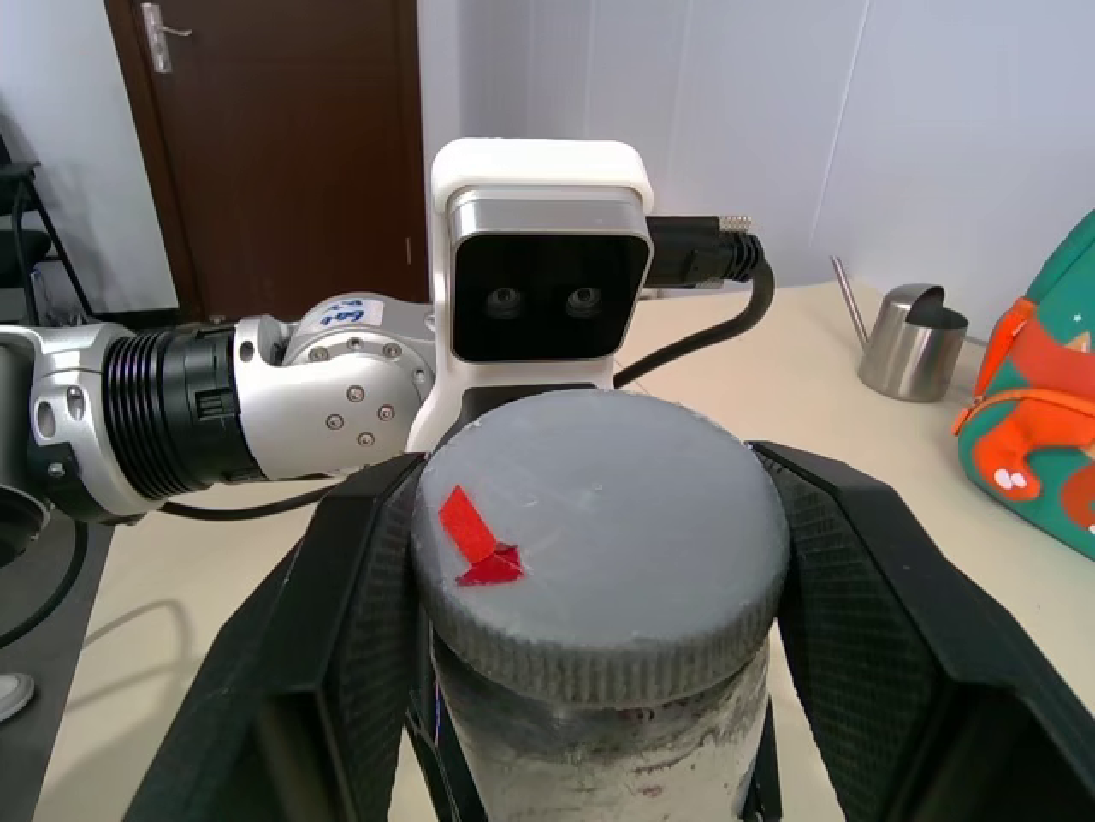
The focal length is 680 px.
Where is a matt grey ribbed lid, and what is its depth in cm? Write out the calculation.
Pixel: (644, 523)
Edge pixels: (415, 520), (782, 576)
Size in pixels = √((782 - 415)² + (576 - 520)²) = 371 px
Physical size ≈ 4.4 cm
Depth = focal length · physical size / size in pixels = 680 · 4.4 / 371 = 8.1 cm
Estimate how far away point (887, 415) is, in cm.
57.4
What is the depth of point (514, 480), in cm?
8.7
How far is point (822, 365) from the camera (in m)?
0.654
